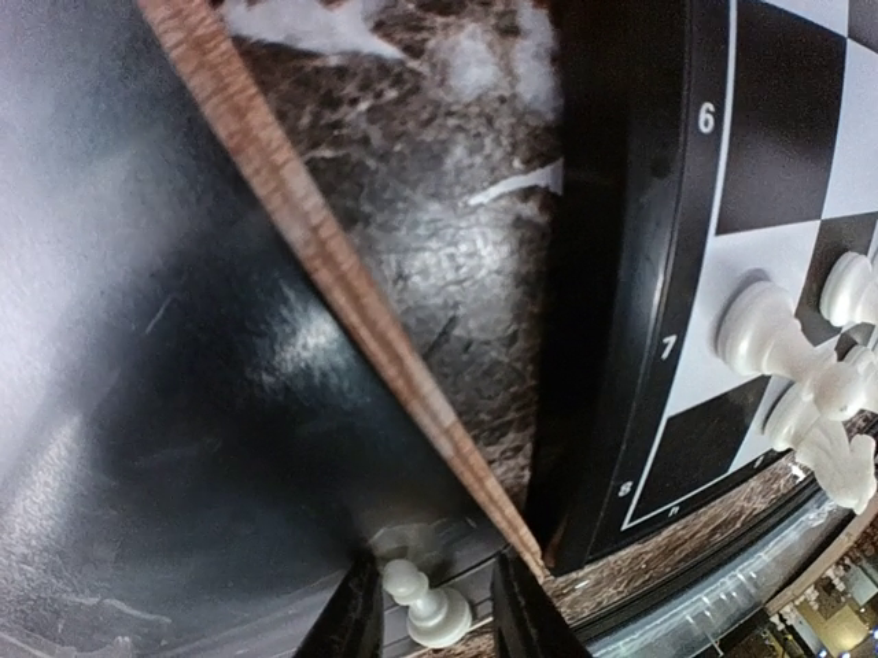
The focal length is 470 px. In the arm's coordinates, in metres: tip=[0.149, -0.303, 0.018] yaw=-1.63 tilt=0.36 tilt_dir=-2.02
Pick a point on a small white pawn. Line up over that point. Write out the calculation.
Small white pawn: pixel (441, 616)
Where the gripper would land: (433, 567)
Error right in the image ≈ 0.000 m
Error up in the image ≈ -0.020 m
Image right, in the arm's axes = (cos(yaw), sin(yaw)) = (cos(-1.63), sin(-1.63)) = (-0.059, -0.998)
Image up, in the arm's axes = (-sin(yaw), cos(yaw)) = (0.998, -0.059)
Move = error right × image right + error up × image up = 0.000 × (-0.059, -0.998) + (-0.020) × (0.998, -0.059) = (-0.020, 0.001) m
Target = tip + move = (0.149, -0.303) + (-0.020, 0.001) = (0.129, -0.302) m
Length of the move = √((-0.020)² + 0.001²) = 0.02002 m
Already lined up (within 0.02 m)? 0.02002 ≥ 0.02, so no
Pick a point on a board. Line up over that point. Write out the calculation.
Board: pixel (760, 191)
Where the gripper would land: (433, 567)
Error right in the image ≈ 0.044 m
Error up in the image ≈ 0.082 m
Image right, in the arm's axes = (cos(yaw), sin(yaw)) = (cos(-1.63), sin(-1.63)) = (-0.059, -0.998)
Image up, in the arm's axes = (-sin(yaw), cos(yaw)) = (0.998, -0.059)
Move = error right × image right + error up × image up = 0.044 × (-0.059, -0.998) + 0.082 × (0.998, -0.059) = (0.079, -0.049) m
Target = tip + move = (0.149, -0.303) + (0.079, -0.049) = (0.228, -0.352) m
Length of the move = √(0.079² + (-0.049)²) = 0.093 m
Already lined up (within 0.02 m)? 0.093 ≥ 0.02, so no
